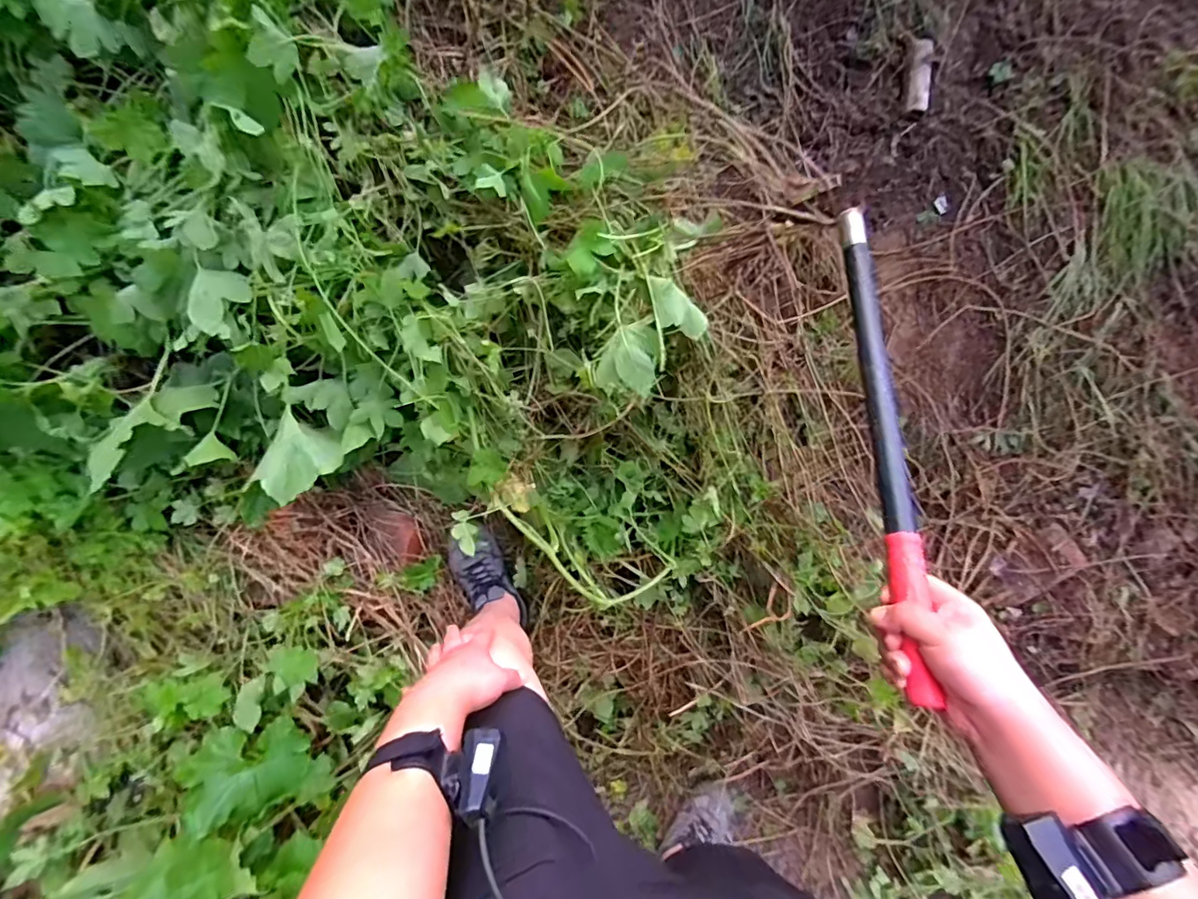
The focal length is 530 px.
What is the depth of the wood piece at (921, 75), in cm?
118.6
